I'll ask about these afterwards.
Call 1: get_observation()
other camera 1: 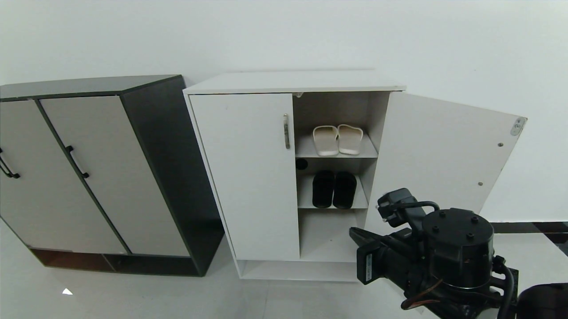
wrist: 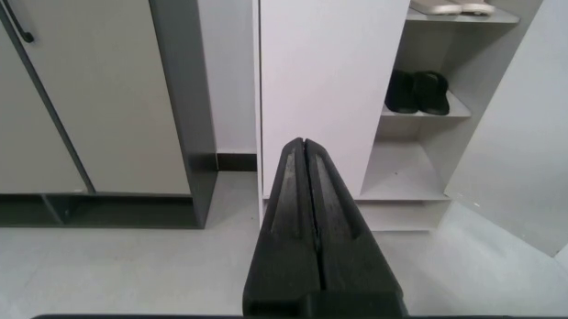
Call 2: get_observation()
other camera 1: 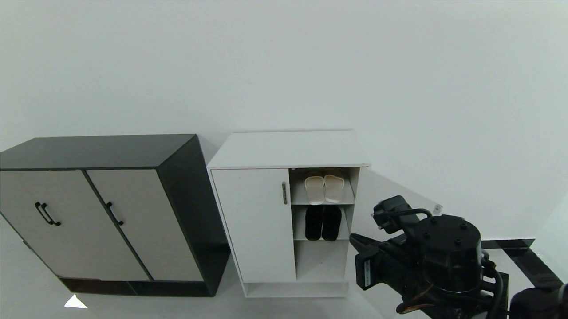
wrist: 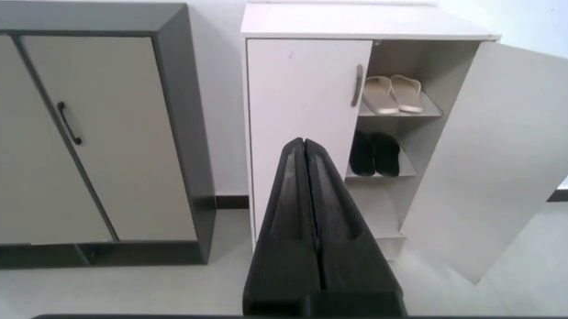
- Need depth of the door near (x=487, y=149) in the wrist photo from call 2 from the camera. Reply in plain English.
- The depth is 65.8 centimeters.
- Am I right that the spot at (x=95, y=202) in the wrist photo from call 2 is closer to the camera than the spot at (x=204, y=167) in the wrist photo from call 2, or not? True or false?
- True.
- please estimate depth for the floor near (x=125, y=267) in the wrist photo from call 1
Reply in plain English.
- The depth is 74.1 centimeters.
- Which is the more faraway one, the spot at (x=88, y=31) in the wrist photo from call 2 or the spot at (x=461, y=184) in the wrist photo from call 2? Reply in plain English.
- I think the spot at (x=461, y=184) in the wrist photo from call 2.
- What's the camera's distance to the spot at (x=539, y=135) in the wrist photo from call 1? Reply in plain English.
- Around 55.9 centimeters.
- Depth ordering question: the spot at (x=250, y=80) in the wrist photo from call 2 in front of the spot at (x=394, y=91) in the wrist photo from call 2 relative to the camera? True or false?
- True.
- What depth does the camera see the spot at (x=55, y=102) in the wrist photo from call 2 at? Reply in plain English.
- Depth: 61.7 centimeters.
